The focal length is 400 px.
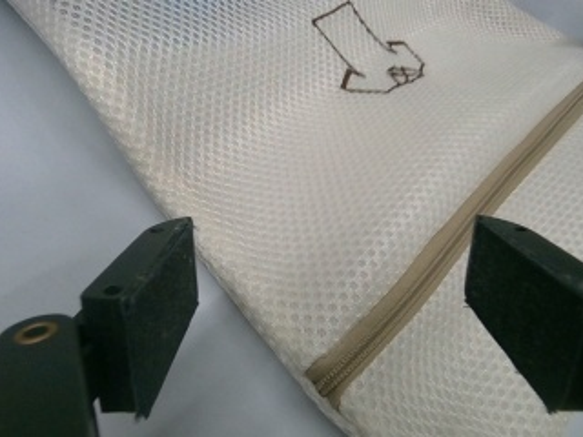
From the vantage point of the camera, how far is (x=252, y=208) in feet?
0.497

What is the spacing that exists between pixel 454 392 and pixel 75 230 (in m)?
0.140

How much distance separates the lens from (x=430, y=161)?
0.581 ft

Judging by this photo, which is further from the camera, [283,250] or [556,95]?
[556,95]

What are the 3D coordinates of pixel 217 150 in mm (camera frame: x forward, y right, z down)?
(158, -30, -27)

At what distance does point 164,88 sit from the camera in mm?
157

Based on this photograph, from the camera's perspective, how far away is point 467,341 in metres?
0.142

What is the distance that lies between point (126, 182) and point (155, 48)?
58 millimetres

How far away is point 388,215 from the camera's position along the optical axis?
157mm

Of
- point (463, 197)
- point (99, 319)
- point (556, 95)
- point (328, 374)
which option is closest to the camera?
point (99, 319)

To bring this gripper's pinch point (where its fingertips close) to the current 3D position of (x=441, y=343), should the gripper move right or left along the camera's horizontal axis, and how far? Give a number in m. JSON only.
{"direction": "right", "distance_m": 0.044}

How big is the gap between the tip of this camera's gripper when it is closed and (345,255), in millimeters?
33

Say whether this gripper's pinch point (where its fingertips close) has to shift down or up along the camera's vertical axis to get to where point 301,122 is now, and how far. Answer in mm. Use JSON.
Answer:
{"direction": "up", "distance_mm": 51}

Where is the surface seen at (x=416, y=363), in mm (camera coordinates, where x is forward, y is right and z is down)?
(134, 43, 49)

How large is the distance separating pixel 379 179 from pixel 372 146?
20 mm

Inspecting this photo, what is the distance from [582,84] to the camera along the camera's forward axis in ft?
0.782

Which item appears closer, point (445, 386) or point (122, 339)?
point (122, 339)

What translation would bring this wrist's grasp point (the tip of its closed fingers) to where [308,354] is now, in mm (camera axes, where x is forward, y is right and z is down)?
(13, -4, 36)

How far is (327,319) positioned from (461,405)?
0.054 metres

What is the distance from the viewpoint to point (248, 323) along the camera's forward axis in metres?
0.131

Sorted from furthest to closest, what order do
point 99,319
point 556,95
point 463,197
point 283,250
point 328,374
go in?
point 556,95, point 463,197, point 283,250, point 328,374, point 99,319

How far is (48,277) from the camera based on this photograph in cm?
12.5

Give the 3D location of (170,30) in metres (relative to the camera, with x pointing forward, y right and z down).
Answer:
(0.166, -0.051, -0.080)

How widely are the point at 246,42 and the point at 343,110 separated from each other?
2.17 inches

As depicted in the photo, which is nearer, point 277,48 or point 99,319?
point 99,319

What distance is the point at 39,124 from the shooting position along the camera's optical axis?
0.505ft

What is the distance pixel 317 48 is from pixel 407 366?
157 mm
